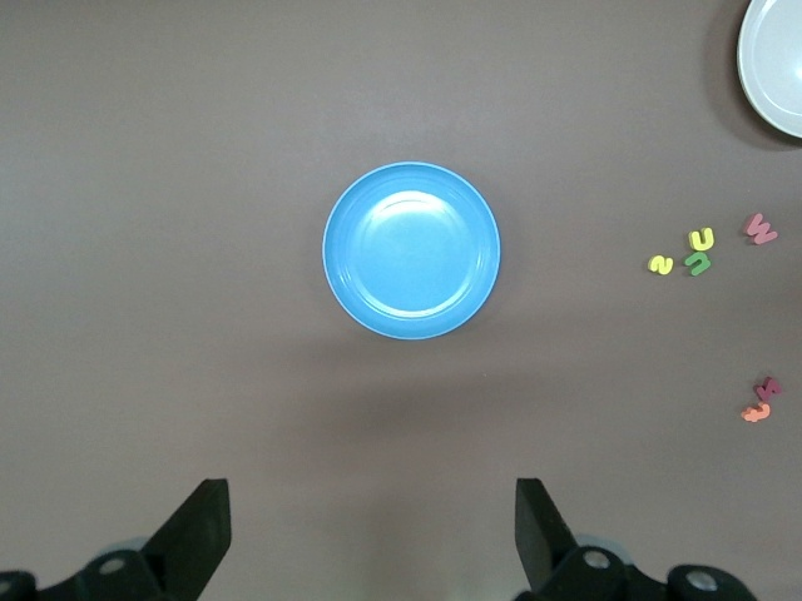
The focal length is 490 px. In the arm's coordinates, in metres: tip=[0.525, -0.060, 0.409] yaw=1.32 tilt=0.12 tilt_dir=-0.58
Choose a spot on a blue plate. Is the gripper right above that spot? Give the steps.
Blue plate: pixel (410, 238)
Spot straight below the gripper: (410, 288)
Gap right in the picture ≈ 0.002 m
Gap up in the picture ≈ 0.057 m
Picture right, in the arm's axes = (cos(yaw), sin(yaw)) = (cos(1.32), sin(1.32)) = (0.248, 0.969)
Picture up, in the arm's axes = (-sin(yaw), cos(yaw)) = (-0.969, 0.248)
Move = gap right · picture right + gap up · picture up = 0.002 · (0.248, 0.969) + 0.057 · (-0.969, 0.248) = (-0.055, 0.016) m
Target = tip + move = (0.525, -0.060) + (-0.055, 0.016) = (0.470, -0.044) m
Distance to move = √((-0.055)² + 0.016²) = 0.057 m
Lined up (within 0.02 m)? 0.057 ≥ 0.02, so no
